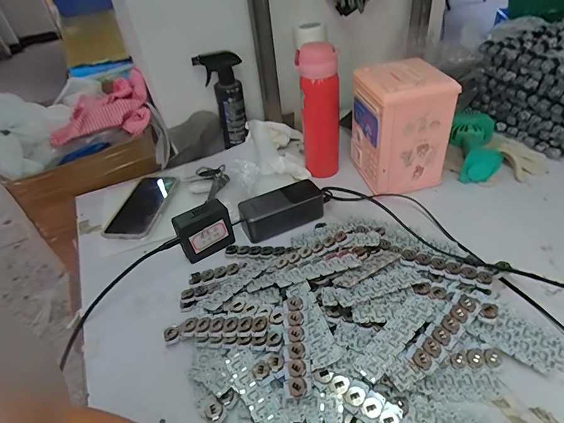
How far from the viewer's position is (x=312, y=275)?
465 millimetres

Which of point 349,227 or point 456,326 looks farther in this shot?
point 349,227

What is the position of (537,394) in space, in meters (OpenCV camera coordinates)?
(0.258, 0.185, 0.375)

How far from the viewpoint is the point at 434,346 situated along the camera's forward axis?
1.265ft

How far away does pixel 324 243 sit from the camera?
20.43 inches

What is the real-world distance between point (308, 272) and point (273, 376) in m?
0.133

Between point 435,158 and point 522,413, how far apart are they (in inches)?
14.83

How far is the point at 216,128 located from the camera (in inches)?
31.46

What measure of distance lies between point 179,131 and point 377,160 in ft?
1.333

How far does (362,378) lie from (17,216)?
225.8cm

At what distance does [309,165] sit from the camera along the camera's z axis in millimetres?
711

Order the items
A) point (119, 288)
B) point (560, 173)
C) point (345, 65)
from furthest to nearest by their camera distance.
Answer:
point (345, 65) → point (560, 173) → point (119, 288)

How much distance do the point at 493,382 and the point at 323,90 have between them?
46.7cm

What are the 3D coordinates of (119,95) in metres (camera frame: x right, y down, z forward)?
(-0.389, -0.279, 0.888)

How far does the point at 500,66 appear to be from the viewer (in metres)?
0.729

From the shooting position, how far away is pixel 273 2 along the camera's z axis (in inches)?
26.14

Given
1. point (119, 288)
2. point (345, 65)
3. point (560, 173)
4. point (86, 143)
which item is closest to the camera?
point (119, 288)

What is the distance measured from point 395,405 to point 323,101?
461mm

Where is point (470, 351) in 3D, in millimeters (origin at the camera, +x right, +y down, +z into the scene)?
(205, 152, 402)

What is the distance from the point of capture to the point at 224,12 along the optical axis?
33.91 inches

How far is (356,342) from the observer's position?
40.5 cm

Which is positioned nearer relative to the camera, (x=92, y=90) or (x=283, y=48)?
(x=283, y=48)

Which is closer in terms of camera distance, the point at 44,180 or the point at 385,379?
the point at 385,379
